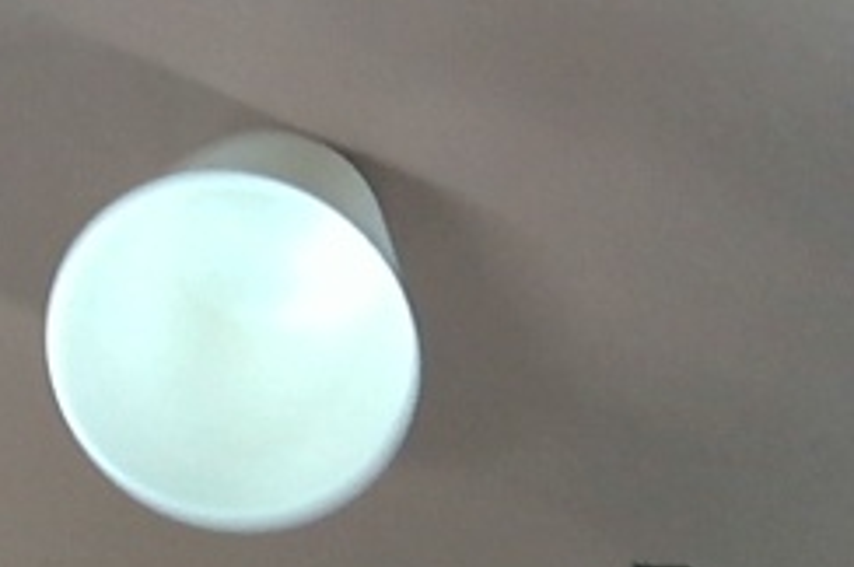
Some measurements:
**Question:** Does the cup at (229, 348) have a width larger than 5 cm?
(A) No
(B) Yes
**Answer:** (B) Yes

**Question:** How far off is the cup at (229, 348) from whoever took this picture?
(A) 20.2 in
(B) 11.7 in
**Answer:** (B) 11.7 in

